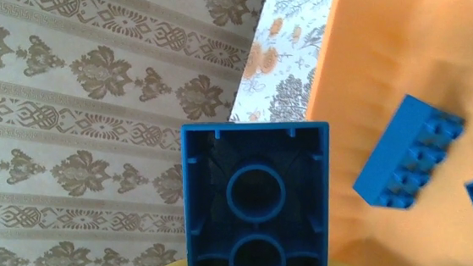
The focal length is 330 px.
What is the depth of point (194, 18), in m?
0.45
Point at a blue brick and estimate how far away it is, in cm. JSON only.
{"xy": [255, 178], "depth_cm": 8.1}
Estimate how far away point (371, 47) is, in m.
0.21
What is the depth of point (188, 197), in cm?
7.1
